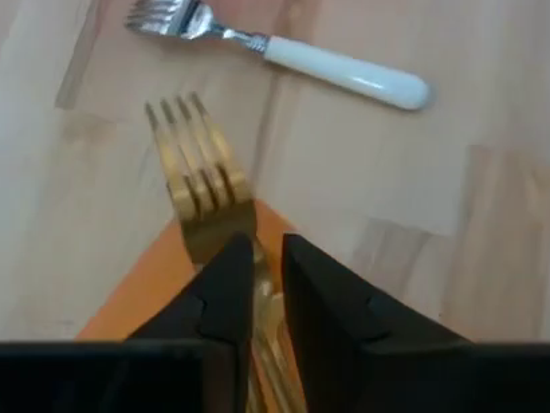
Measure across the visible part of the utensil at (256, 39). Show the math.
True size ≈ 16.5 cm
Endpoints: (135, 4), (428, 90)
Size in the image = sqrt((428 - 135)^2 + (90 - 4)^2) = 305 px
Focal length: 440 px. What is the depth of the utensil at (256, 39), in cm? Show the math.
Distance = focal length * true size / size in the image = 440 * 16.5 / 305 = 23.8 cm
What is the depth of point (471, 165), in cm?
21.1
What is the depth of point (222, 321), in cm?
6.3
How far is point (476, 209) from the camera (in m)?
0.21
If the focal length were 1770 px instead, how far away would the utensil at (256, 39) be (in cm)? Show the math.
Distance = focal length * true size / size in the image = 1770 * 16.5 / 305 = 95.8 cm
